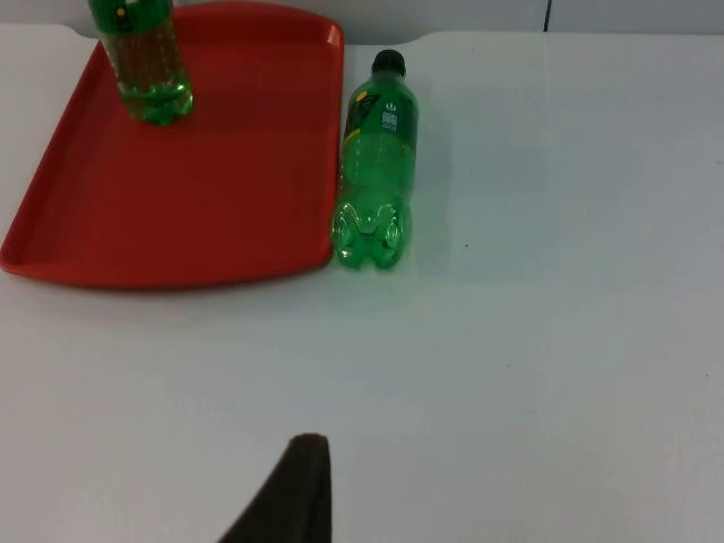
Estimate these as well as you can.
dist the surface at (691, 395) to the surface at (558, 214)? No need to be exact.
Roughly 17 centimetres in a straight line.
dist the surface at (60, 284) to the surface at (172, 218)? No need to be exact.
Roughly 10 centimetres in a straight line.
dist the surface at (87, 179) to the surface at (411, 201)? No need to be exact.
Roughly 28 centimetres in a straight line.
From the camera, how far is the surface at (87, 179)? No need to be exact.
I'd say 60 centimetres.
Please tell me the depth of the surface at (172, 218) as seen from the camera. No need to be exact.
Maybe 56 centimetres.
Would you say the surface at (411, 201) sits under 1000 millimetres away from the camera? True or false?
true
